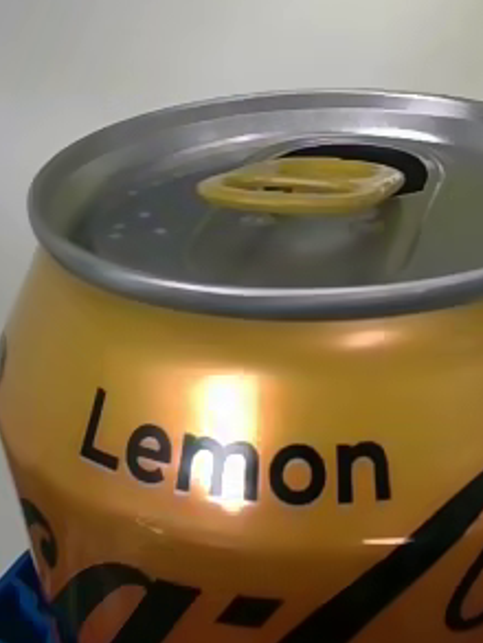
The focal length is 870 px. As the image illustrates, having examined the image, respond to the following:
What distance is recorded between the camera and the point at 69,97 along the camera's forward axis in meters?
0.481

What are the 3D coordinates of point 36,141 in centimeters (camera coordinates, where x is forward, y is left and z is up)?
(48.4, 11.2, 10.0)

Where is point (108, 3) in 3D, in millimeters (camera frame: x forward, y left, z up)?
(482, 75, 180)

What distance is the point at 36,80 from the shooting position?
1.617 ft

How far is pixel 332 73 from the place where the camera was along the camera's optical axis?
1.360 ft

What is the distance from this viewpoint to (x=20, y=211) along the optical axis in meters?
0.479

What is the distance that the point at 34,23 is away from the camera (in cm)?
50.2

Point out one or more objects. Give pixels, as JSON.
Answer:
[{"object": "can", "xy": [339, 499]}]

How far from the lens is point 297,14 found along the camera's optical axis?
42.9cm

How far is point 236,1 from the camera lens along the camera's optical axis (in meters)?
0.446

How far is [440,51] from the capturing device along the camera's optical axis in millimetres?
393
